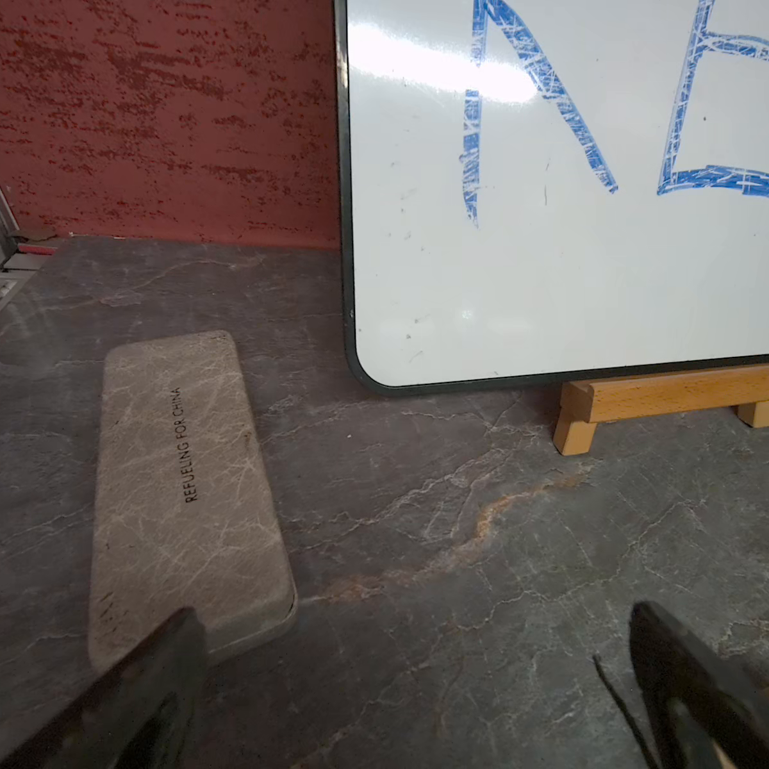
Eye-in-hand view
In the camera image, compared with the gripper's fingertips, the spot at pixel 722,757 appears lower.
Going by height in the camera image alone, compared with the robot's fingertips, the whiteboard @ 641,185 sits higher.
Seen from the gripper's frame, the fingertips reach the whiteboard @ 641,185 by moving 115 millimeters to the right, 72 millimeters up and 176 millimeters forward.
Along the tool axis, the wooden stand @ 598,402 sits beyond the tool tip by 134 millimeters.
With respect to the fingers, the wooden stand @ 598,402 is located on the right.
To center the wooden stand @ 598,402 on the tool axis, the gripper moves 95 millimeters to the right and 23 millimeters down.
